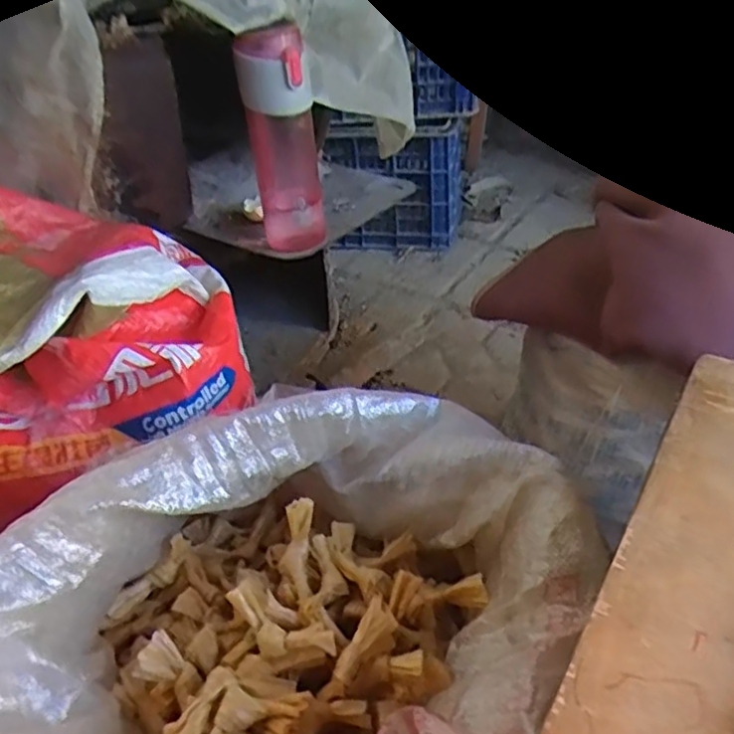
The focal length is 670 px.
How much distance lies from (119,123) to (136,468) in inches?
16.33

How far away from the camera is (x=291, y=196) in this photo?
77.7cm

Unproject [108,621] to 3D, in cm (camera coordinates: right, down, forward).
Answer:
(-19.3, 19.0, 50.4)

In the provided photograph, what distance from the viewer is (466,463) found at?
468 mm

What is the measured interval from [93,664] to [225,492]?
0.129 metres

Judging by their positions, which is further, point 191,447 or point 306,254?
point 306,254

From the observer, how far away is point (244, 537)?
59.6 cm

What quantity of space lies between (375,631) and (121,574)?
0.181 meters

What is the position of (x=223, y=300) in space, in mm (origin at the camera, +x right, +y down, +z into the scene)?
(-144, -66, 673)

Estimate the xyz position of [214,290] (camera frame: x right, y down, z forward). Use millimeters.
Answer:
(-158, -79, 696)

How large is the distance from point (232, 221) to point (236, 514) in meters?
0.395

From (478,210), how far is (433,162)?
0.275m

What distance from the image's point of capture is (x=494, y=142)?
2.061 meters

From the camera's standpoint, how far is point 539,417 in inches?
28.71

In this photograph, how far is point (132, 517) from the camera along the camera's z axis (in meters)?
0.429

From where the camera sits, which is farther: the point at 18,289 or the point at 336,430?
the point at 18,289

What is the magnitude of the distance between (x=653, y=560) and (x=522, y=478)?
0.120 meters

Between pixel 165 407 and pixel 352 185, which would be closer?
pixel 165 407

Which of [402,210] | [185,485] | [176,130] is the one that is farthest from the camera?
[402,210]

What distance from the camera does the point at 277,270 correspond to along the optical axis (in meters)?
1.343

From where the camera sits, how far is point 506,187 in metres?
1.787

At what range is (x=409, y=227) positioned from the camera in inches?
60.50

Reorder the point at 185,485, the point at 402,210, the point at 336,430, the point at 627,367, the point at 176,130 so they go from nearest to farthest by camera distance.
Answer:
the point at 185,485 → the point at 336,430 → the point at 627,367 → the point at 176,130 → the point at 402,210
